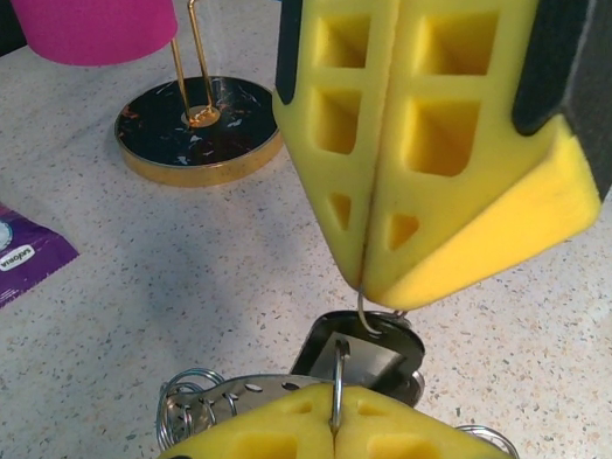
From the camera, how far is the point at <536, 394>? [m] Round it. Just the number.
0.26
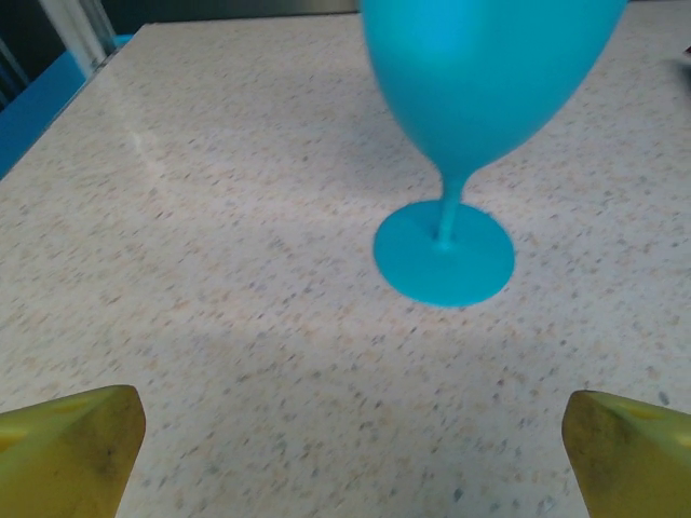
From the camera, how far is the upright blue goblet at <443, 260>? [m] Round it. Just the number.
0.22
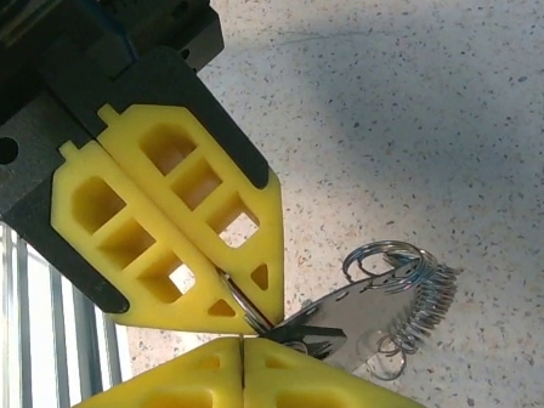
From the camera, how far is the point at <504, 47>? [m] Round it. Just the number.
0.32
